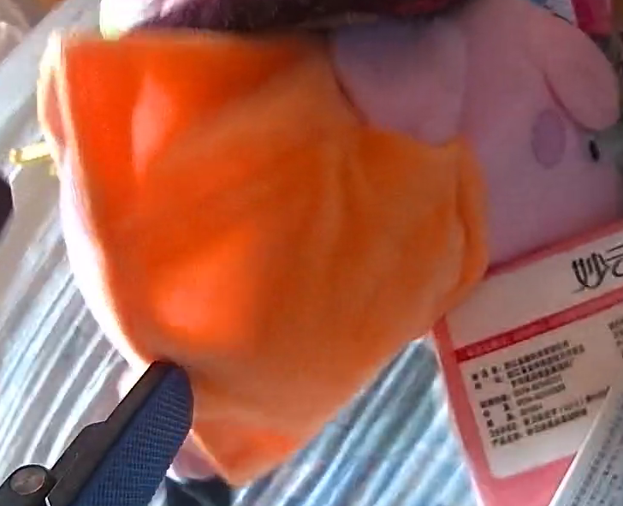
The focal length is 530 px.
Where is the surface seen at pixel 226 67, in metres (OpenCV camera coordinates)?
(-0.020, -0.040, 0.112)

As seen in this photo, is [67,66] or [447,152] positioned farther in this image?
[447,152]

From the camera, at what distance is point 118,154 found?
11.0 cm

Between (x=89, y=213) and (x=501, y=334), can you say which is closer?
(x=89, y=213)

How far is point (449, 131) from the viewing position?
0.431 ft

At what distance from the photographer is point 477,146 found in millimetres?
137

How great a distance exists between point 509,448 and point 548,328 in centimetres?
3.6

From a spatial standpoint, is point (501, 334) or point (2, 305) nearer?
point (501, 334)

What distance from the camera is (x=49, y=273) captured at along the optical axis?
0.32 m

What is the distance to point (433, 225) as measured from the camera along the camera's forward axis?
0.435 ft

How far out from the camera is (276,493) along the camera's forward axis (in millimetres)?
196

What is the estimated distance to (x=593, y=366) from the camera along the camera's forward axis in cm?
12.5

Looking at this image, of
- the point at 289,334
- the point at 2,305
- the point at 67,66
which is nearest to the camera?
the point at 67,66

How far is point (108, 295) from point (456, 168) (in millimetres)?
92

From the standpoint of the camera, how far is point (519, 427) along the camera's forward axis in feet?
0.41

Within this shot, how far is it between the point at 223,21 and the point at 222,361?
0.262ft

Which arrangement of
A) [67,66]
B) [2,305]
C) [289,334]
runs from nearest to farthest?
[67,66], [289,334], [2,305]

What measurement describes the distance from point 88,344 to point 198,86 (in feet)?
0.70

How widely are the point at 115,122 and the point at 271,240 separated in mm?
44

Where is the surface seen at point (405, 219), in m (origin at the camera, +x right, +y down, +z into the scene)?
(0.023, -0.008, 0.130)

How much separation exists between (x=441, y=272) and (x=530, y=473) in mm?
59

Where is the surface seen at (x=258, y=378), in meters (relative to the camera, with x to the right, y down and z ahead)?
(-0.013, 0.030, 0.125)

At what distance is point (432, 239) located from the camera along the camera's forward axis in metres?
0.13
